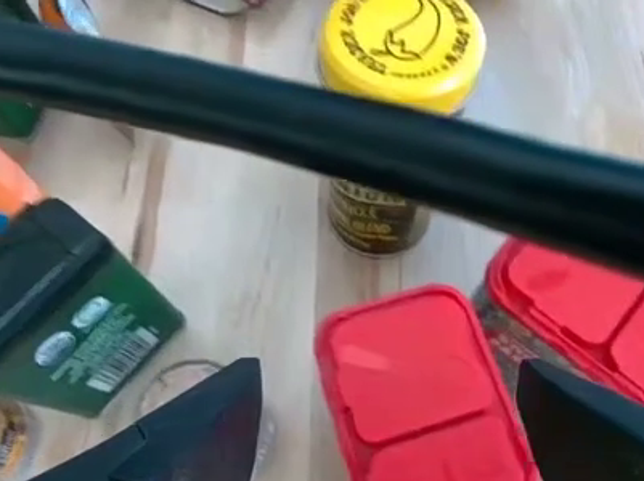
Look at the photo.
Which direction should the gripper move sideways to give the red-lidded jar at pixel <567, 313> a wide berth?
left

Answer left or right: which side of the red box at pixel <436, 451> is the hand on in the photo?
left

Horizontal position check: is the red-lidded jar right or left of the yellow lid in the image?
right

With respect to the picture, does the red-lidded jar head down or up to reach the red box at pixel <436, 451>?
down

